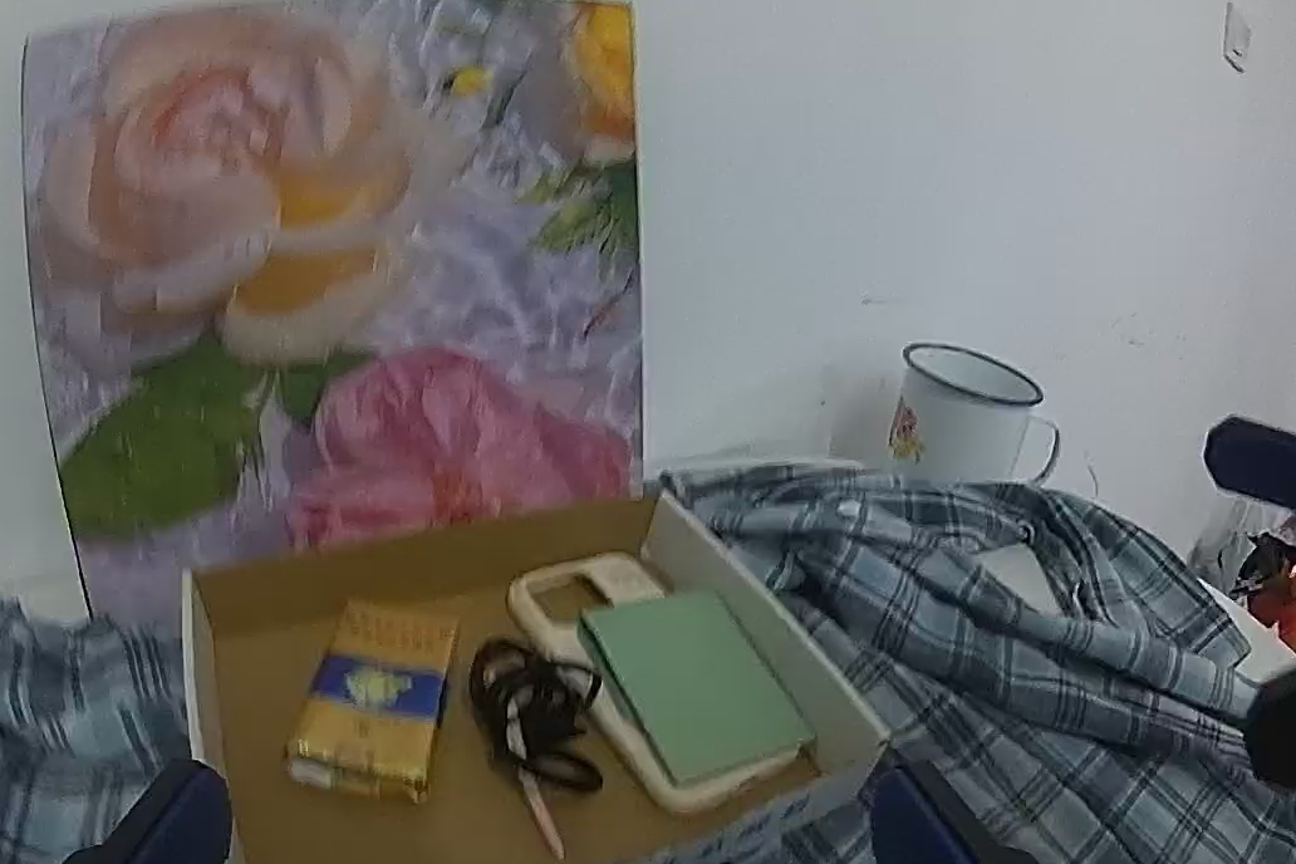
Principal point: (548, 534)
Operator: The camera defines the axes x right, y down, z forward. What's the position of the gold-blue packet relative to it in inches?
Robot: (-2.7, 2.5, 11.2)
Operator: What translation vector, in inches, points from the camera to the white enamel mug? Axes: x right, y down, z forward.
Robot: (10.2, -3.1, 17.3)
